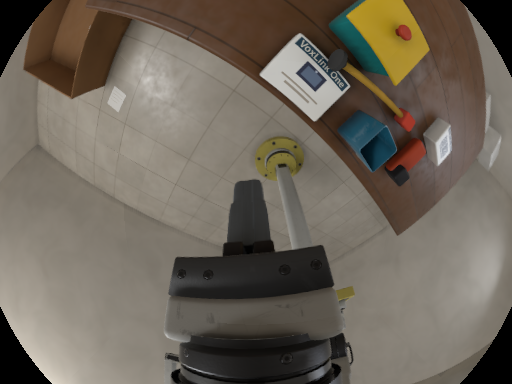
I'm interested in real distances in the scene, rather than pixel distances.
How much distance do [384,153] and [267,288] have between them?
1.224ft

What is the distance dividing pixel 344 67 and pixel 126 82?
127.0 cm

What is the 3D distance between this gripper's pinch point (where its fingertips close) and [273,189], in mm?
1312

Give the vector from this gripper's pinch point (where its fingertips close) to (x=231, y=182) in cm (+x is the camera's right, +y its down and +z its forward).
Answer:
(-19.4, -7.4, 123.2)

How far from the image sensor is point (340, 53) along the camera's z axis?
0.601 ft

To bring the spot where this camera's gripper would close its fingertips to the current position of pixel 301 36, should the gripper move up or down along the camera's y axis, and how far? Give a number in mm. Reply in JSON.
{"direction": "up", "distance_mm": 255}

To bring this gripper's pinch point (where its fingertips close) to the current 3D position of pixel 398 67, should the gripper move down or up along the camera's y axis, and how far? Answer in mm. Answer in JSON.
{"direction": "up", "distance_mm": 202}

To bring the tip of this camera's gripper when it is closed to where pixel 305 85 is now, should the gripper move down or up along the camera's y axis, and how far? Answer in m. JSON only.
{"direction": "up", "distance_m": 0.186}

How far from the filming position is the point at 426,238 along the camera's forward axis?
139.3 centimetres

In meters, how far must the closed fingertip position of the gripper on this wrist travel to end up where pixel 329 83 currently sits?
0.27

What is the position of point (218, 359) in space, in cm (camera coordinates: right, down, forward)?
(-1.0, 4.7, 3.0)

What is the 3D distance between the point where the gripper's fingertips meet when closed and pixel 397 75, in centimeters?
30.8

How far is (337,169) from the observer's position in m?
1.31

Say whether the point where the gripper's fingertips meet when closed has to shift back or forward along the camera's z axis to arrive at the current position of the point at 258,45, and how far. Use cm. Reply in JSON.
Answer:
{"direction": "forward", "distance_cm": 8.9}

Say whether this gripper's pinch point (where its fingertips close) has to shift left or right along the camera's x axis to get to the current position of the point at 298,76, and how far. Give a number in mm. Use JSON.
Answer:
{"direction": "right", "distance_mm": 79}

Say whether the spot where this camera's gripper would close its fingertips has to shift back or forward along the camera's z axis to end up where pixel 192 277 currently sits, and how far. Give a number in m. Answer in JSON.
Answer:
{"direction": "back", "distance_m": 0.068}

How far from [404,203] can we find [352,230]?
165.9 centimetres

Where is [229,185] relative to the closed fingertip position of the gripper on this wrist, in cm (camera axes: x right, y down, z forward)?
(-21.3, -5.1, 125.2)

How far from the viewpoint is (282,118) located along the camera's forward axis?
1.02 meters

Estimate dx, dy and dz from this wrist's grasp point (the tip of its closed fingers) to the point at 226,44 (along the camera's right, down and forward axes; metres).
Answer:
(-0.047, -0.258, 0.085)
